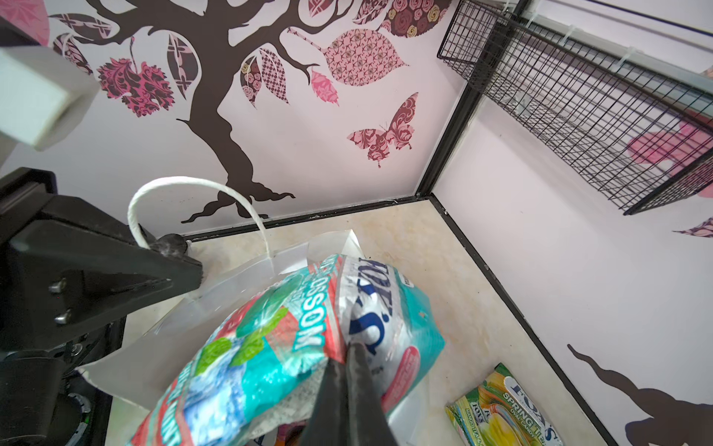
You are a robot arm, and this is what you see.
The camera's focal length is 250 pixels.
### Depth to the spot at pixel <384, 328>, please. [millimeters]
about 97 millimeters

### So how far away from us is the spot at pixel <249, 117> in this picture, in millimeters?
about 456 millimeters

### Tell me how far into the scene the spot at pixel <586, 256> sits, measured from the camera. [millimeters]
about 443 millimeters

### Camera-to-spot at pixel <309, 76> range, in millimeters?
about 441 millimeters

